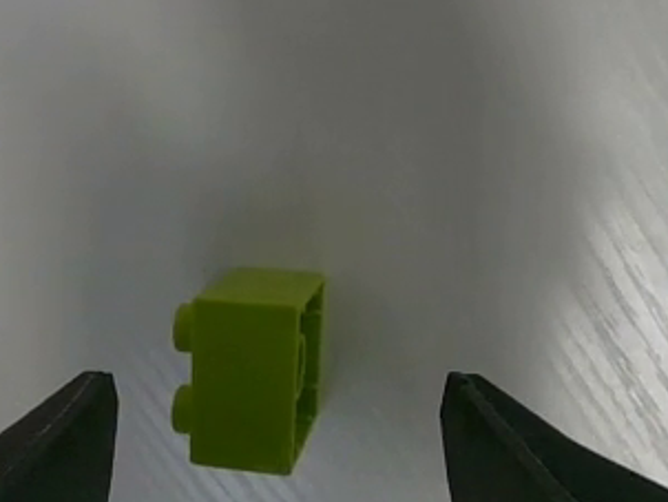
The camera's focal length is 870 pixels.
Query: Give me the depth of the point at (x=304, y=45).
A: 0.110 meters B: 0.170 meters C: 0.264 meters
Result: B
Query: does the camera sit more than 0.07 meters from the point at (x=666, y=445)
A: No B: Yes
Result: B
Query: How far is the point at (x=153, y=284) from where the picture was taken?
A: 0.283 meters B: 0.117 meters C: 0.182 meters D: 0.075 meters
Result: C
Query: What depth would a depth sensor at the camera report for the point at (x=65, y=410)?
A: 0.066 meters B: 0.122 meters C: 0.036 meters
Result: B
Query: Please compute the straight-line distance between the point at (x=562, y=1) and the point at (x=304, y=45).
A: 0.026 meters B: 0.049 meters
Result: B
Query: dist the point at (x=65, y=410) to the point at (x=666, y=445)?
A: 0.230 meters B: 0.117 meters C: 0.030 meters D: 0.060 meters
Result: B
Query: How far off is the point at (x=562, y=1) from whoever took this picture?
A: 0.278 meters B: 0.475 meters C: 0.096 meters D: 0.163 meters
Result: D
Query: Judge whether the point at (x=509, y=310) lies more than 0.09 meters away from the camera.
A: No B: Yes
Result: B
